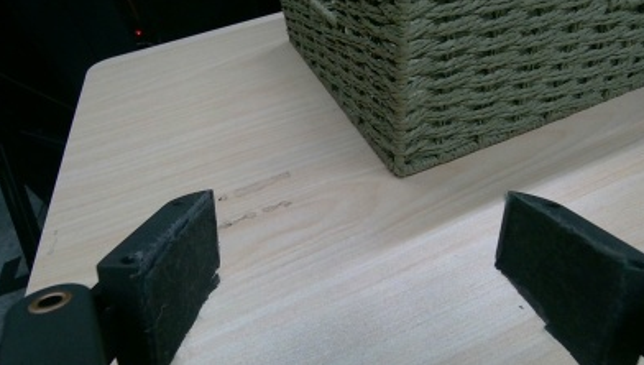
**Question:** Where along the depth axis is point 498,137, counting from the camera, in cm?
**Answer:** approx. 24.1 centimetres

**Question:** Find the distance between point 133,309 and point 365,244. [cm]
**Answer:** approx. 15.0 centimetres

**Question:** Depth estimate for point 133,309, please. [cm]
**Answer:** approx. 6.6 centimetres

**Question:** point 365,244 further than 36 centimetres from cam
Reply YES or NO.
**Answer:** NO

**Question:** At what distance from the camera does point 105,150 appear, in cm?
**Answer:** approx. 31.0 centimetres

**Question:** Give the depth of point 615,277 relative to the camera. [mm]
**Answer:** approx. 66 millimetres

